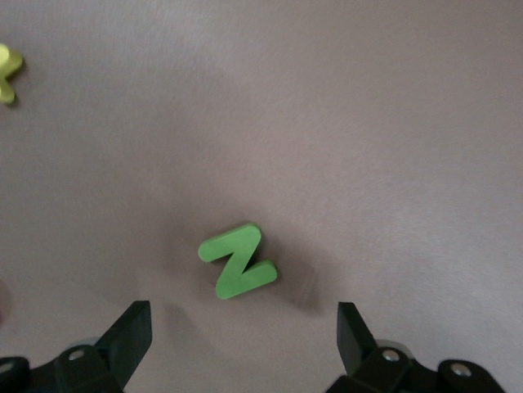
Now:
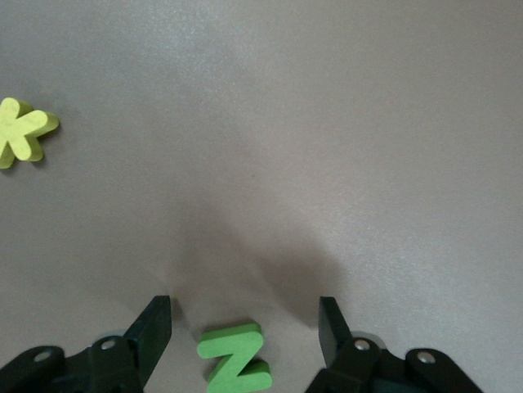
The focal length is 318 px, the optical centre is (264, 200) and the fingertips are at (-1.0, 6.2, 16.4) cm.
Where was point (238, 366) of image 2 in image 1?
[241, 263]
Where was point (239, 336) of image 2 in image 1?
[237, 233]
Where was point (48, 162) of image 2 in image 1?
[21, 101]
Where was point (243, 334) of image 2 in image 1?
[241, 230]
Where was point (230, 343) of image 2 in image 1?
[229, 242]
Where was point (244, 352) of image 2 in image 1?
[244, 248]
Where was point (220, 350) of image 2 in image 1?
[221, 251]
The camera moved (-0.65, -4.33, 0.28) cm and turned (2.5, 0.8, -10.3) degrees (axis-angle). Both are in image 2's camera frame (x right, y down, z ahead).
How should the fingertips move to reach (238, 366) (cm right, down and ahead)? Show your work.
Same point in image 1: (241, 263)
Lens distortion: small
Corrected for the turn = (241, 263) rotated by (-2.5, -0.8, 10.3) degrees = (224, 272)
Parallax in y = 272 - 366 = -94 px
Pixels from centre = 272 - 200 = 72 px
Depth = (focal length × move down - pixels from centre × move ahead) / parallax = (318 × (-4.33) - 72 × 0.28) / (-94) = (-1376.94 - 20.16) / (-94) = -1397.1 / (-94) = 14.9 cm
Right of the camera = (x - centre x) × depth / focal length = (238 - 264) × 14.9 / 318 = -1.2 cm
Down from the camera = (y - centre y) × depth / focal length = (366 - 200) × 14.9 / 318 = 7.8 cm
From the fingertips = (right, down, depth) - fingertips = (-1.2, 7.8, 14.9) - (-1.0, 6.2, 16.4) = (-0.2, 1.6, -1.5) cm
Between the fingers? maybe
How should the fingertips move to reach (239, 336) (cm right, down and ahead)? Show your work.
Same point in image 1: (237, 233)
Lens distortion: small
Corrected for the turn = (237, 233) rotated by (-2.5, -0.8, 10.3) degrees = (226, 241)
Parallax in y = 241 - 336 = -95 px
Pixels from centre = 241 - 200 = 41 px
Depth = (focal length × move down - pixels from centre × move ahead) / parallax = (318 × (-4.33) - 41 × 0.28) / (-95) = (-1376.94 - 11.48) / (-95) = -1388.42 / (-95) = 14.6 cm
Right of the camera = (x - centre x) × depth / focal length = (239 - 264) × 14.6 / 318 = -1.1 cm
Down from the camera = (y - centre y) × depth / focal length = (336 - 200) × 14.6 / 318 = 6.2 cm
From the fingertips = (right, down, depth) - fingertips = (-1.1, 6.2, 14.6) - (-1.0, 6.2, 16.4) = (-0.1, 0.0, -1.8) cm
Between the fingers? yes
